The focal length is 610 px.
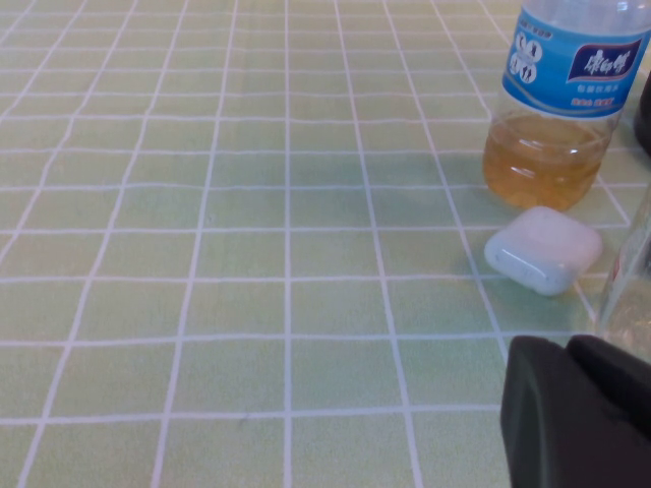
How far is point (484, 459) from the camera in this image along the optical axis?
0.236 m

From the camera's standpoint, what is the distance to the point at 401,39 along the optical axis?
53.7 cm

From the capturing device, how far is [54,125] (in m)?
0.413

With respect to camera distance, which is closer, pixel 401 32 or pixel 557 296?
pixel 557 296

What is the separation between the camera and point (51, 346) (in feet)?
0.897

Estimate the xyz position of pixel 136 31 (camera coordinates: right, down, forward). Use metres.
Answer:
(-0.160, -0.192, 0.535)

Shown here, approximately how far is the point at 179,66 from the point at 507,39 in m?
0.281

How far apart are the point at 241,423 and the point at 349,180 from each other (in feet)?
0.587

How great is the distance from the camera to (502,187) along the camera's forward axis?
13.96 inches

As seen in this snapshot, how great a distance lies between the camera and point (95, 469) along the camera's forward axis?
9.05 inches

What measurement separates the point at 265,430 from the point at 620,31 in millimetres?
236

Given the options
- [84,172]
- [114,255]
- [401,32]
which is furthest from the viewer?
[401,32]

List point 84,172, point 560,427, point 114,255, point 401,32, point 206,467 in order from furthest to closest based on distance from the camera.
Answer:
1. point 401,32
2. point 84,172
3. point 114,255
4. point 206,467
5. point 560,427

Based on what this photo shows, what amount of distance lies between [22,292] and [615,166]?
351 mm

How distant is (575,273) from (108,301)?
22.3 centimetres

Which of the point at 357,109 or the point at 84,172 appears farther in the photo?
the point at 357,109

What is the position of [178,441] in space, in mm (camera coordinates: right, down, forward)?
(-55, 73, 239)

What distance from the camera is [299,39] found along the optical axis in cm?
53.3

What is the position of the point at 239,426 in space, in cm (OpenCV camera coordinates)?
(-3.3, 6.9, 24.5)

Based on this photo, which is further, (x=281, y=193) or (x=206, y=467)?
(x=281, y=193)

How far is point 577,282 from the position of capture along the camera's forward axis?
1.019ft

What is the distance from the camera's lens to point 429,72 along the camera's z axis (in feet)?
1.605

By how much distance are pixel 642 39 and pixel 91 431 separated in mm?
295
